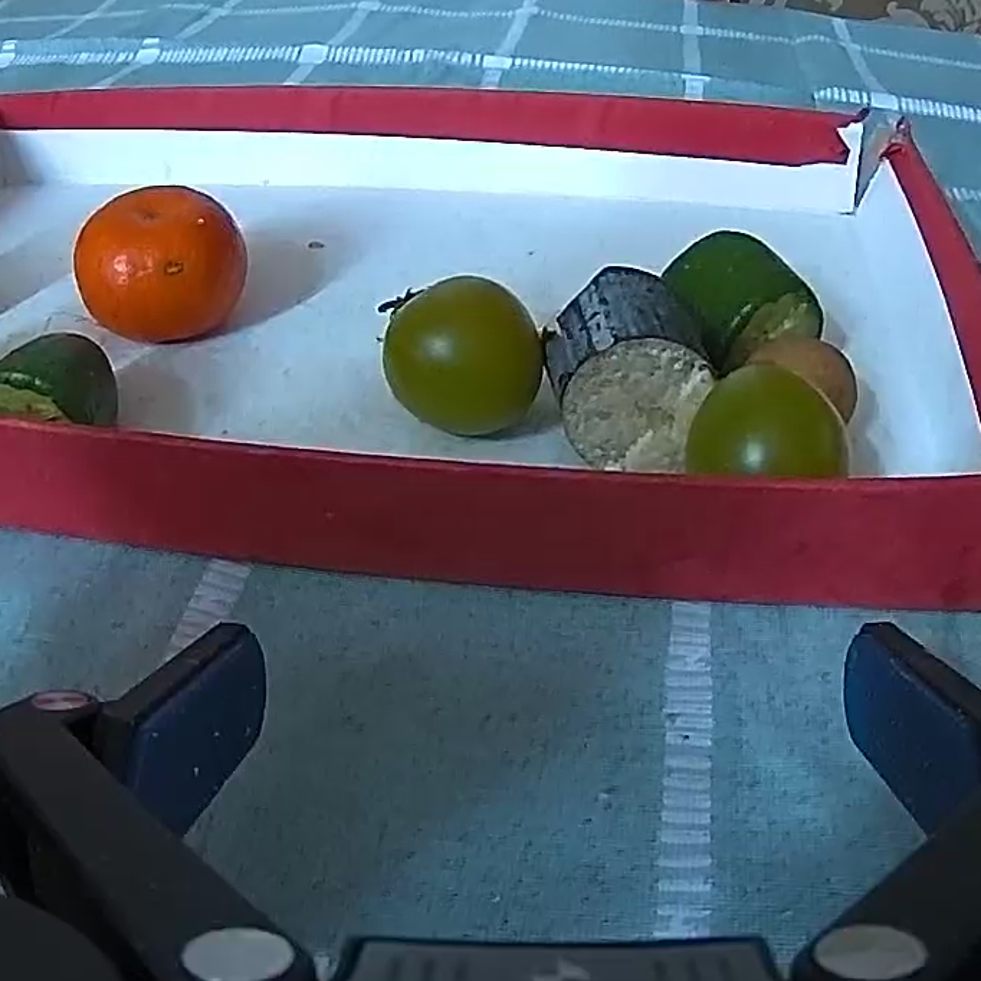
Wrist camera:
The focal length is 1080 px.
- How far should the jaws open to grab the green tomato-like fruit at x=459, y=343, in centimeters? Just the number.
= 3.4
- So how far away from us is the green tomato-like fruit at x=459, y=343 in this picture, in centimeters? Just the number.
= 22.6
